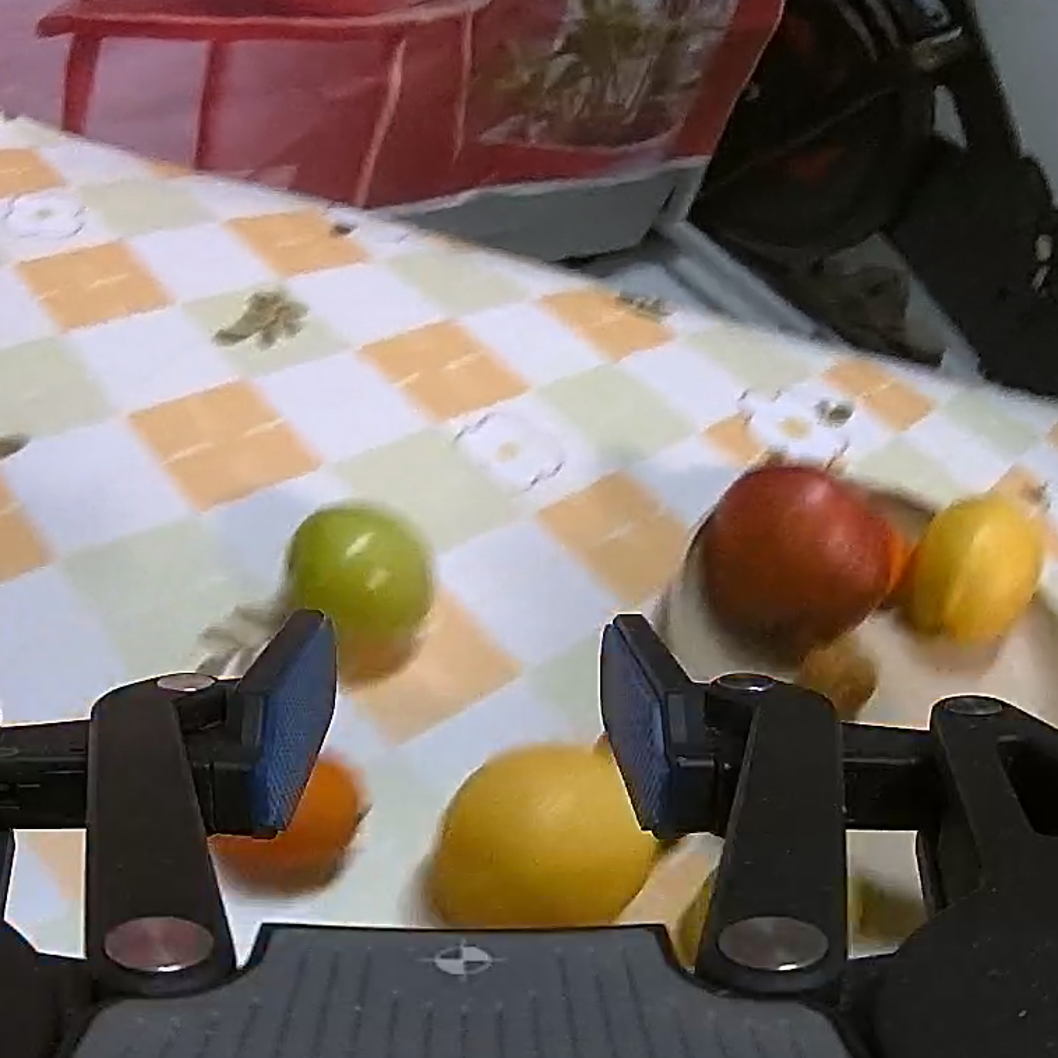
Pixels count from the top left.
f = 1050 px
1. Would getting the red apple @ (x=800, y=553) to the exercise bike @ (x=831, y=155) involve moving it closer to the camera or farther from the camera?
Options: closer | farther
farther
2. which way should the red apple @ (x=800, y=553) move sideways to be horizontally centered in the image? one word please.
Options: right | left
left
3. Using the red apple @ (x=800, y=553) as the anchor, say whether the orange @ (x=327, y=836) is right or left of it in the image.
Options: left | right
left
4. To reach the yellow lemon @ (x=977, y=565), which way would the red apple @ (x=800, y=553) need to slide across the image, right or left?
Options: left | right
right
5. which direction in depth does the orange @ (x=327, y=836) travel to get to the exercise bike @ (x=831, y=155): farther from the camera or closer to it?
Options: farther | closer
farther
